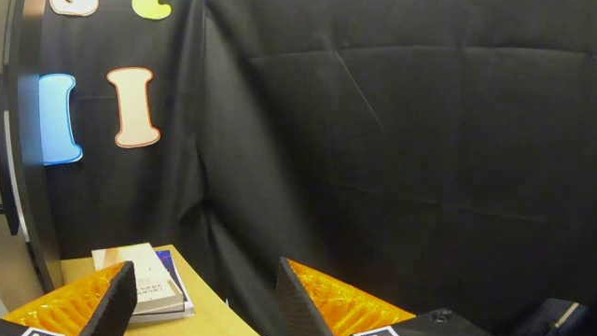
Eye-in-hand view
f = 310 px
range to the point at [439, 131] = 0.633 meters
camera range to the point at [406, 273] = 0.723 meters
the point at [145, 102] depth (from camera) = 0.928 meters
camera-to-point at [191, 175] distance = 1.110 meters
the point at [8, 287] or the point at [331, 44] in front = The point at [8, 287]
